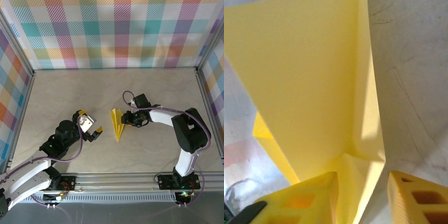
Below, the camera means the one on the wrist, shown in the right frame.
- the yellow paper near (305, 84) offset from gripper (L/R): 3 centimetres left
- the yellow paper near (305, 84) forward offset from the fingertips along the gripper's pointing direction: 2 centimetres
